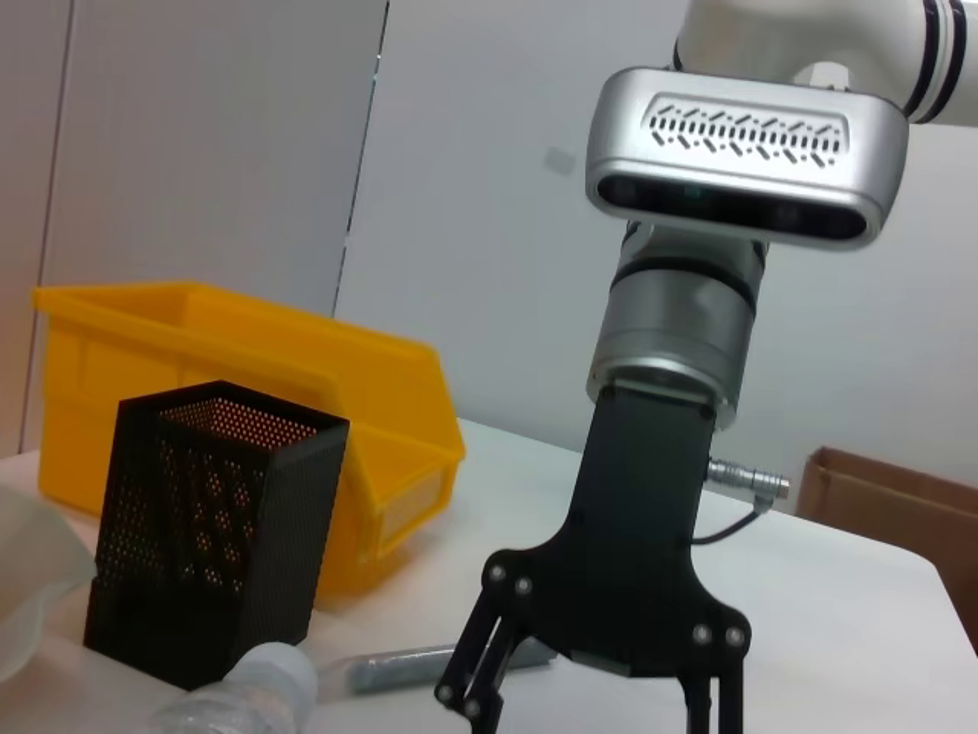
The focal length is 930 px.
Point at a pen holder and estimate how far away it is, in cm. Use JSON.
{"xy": [222, 470], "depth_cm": 36.7}
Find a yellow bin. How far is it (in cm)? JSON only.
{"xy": [124, 343], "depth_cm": 49.9}
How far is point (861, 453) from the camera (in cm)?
269.7
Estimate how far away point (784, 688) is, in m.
0.506
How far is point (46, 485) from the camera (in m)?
0.537
